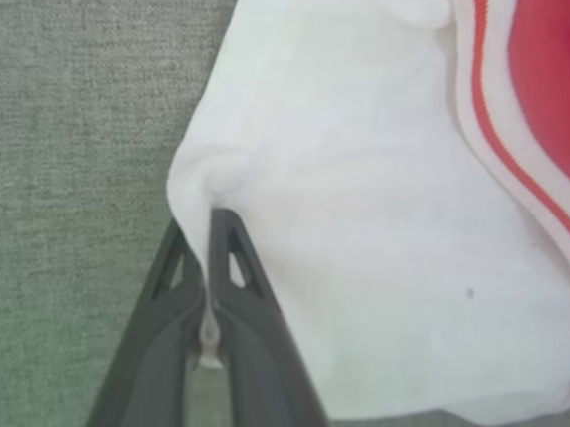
[request] please estimate depth for the spot at (130, 362)
In centimeters, please. Tell me briefly.
[reply] Seen from the camera, the spot at (130, 362) lies at a depth of 6.6 cm.
[request] Distance from camera to the spot at (119, 198): does it exceed 8 cm?
[reply] Yep
[request] In the actual world, the spot at (112, 162) is how far from the spot at (34, 59), in centimeters? Tell me briefly.
[reply] The real-world distance between the spot at (112, 162) and the spot at (34, 59) is approximately 2.9 cm.
[request] Depth estimate for the spot at (231, 9), please. In centimeters, please. Tell me briefly.
[reply] The depth of the spot at (231, 9) is 11.2 cm.
[request] the depth at the spot at (34, 59), in centimeters? Tell me briefly.
[reply] The z-distance from the camera to the spot at (34, 59) is 9.9 cm.
[request] Report the depth value at the spot at (112, 162). In centimeters, please. Tell me briefly.
[reply] The distance from the camera to the spot at (112, 162) is 10.8 cm.
[request] How far from the camera would you say the spot at (329, 124) is, in centimeters? Tell me briefly.
[reply] Along the camera's viewing axis, the spot at (329, 124) is 11.4 cm out.
[request] In this image, is the spot at (152, 34) over 20 cm away from the camera?
[reply] Nope
